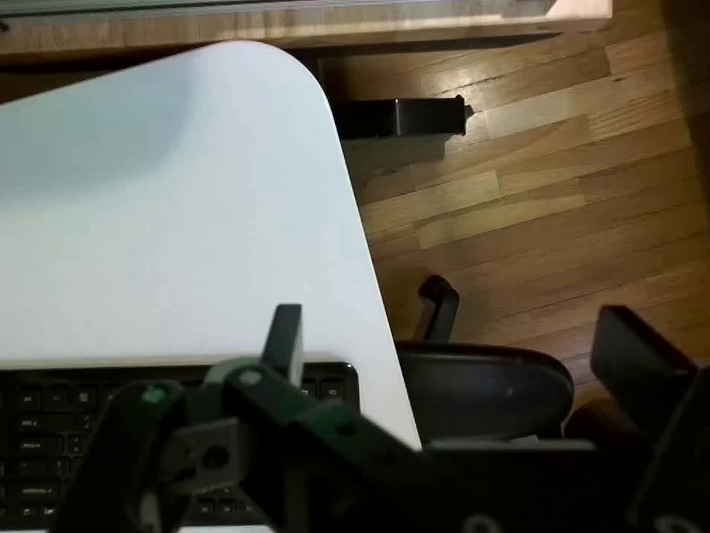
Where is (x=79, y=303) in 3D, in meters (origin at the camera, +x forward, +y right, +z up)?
(0.473, -0.243, -0.033)

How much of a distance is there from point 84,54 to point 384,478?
1.900ft

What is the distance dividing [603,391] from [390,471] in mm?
1290

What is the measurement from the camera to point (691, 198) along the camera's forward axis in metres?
1.19

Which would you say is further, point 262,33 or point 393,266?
point 393,266

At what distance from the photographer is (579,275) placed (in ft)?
3.94

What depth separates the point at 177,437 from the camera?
4.00 inches

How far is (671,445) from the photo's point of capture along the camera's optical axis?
8.9 cm

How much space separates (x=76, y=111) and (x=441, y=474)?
0.49m

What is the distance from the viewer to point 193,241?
1.547 feet

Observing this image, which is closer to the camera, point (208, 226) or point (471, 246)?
point (208, 226)

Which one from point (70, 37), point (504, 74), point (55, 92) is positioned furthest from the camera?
point (504, 74)

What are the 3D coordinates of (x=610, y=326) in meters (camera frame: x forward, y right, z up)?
(0.151, 0.070, -0.016)

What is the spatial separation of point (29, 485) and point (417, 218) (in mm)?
884

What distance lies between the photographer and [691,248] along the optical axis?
3.941 feet

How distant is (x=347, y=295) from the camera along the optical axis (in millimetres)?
474

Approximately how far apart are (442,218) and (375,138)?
0.783ft

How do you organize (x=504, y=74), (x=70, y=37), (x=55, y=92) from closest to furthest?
(x=55, y=92)
(x=70, y=37)
(x=504, y=74)

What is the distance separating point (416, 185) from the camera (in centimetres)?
117.7

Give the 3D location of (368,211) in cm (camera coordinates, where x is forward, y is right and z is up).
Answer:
(117.8, 2.9, 12.0)

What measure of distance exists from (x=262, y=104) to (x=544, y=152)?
867mm

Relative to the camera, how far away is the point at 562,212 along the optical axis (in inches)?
46.80

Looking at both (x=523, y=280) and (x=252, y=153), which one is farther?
(x=523, y=280)
